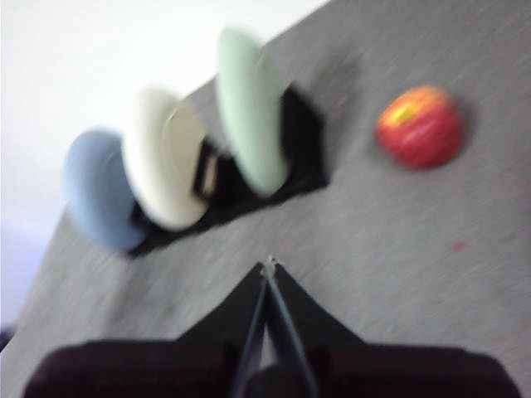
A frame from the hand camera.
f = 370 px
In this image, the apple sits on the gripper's right.
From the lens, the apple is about 335 mm away.
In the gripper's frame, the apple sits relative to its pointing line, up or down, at 7 mm up.
